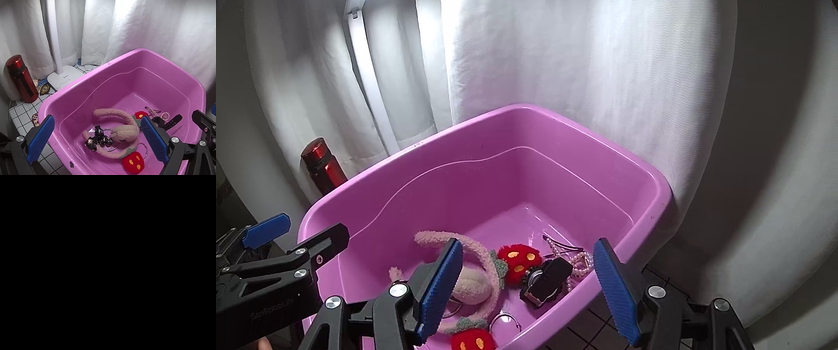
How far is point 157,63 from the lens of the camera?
32.1cm

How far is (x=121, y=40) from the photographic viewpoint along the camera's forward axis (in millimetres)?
280

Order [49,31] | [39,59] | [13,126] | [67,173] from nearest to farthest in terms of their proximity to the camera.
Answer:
[67,173], [49,31], [39,59], [13,126]

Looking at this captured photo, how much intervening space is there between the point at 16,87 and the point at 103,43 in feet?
1.267

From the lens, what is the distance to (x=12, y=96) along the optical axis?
32.0 centimetres

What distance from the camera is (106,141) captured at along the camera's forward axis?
278 mm

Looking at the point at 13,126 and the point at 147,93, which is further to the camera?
the point at 13,126

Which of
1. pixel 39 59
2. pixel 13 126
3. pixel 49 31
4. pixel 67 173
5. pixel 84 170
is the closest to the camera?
pixel 84 170

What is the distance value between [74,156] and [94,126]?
0.205 metres

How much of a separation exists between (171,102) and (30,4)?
55.6cm

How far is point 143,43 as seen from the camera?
31.4 centimetres

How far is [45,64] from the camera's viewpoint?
39.4 cm

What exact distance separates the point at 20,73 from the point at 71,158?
30.3 cm

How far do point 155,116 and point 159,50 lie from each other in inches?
8.84

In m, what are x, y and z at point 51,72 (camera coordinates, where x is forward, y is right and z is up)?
(0.447, -0.247, 0.065)

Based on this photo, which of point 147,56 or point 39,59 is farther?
point 39,59

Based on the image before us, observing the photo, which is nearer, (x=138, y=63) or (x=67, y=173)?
(x=67, y=173)

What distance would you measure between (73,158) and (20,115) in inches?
13.07

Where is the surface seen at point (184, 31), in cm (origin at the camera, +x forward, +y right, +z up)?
(23.7, 22.4, 15.6)

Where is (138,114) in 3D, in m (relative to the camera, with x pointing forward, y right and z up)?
(0.332, 0.095, -0.084)

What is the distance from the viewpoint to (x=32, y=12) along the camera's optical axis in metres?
0.228

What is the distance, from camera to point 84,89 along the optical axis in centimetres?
21.8

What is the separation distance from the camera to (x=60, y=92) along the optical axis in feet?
0.590
